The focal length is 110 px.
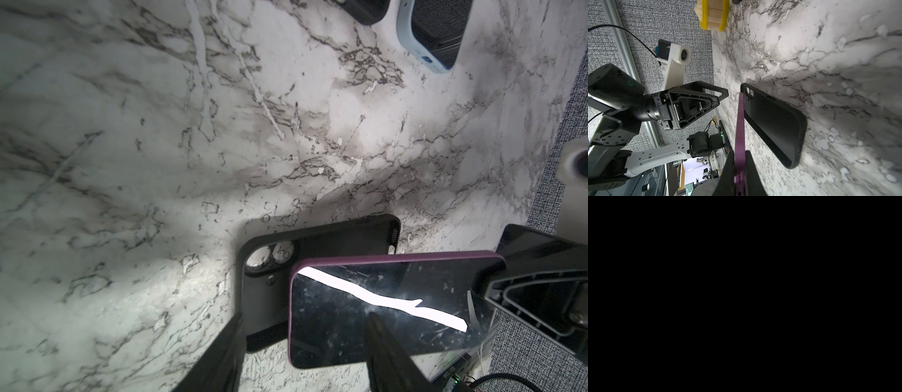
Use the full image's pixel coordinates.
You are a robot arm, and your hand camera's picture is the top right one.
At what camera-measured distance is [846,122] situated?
0.082m

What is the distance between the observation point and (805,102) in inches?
4.40

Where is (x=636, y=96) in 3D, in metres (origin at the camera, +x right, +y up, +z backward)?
(-0.196, -0.005, -0.206)

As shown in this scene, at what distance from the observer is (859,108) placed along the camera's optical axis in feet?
0.246

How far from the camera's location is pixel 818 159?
0.105 meters

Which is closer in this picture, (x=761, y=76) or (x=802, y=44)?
(x=802, y=44)

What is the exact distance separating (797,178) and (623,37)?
740 mm

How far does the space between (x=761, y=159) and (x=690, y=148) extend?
12.62 inches

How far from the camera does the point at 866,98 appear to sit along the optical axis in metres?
0.071

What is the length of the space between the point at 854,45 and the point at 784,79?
0.220 feet

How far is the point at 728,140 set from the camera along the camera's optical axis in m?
0.459

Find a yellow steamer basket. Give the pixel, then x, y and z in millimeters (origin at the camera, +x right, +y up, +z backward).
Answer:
[713,16], at (-71, 193, -291)

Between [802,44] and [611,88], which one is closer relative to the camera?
[802,44]

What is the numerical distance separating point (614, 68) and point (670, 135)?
69.2cm

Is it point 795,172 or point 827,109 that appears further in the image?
point 795,172

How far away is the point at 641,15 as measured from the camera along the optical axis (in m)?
0.484

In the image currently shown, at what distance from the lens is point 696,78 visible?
2.195ft

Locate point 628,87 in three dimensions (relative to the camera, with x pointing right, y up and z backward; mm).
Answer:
(-198, 11, -192)

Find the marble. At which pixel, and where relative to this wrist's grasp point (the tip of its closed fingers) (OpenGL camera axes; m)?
(837, 82), offset (0.076, 0.060, 0.009)
